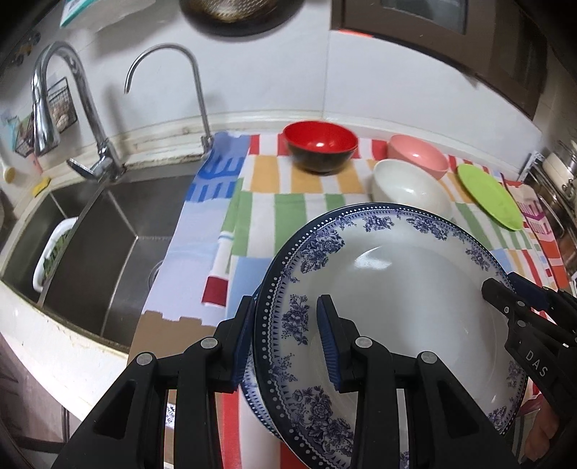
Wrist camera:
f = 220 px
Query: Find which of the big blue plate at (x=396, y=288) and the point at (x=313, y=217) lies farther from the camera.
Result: point at (x=313, y=217)
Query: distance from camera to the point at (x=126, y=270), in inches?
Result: 18.6
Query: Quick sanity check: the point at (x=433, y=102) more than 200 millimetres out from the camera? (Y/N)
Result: Y
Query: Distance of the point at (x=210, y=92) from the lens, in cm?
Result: 36.4
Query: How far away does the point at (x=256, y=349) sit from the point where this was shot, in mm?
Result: 102
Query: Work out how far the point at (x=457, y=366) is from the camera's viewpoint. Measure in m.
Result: 0.106
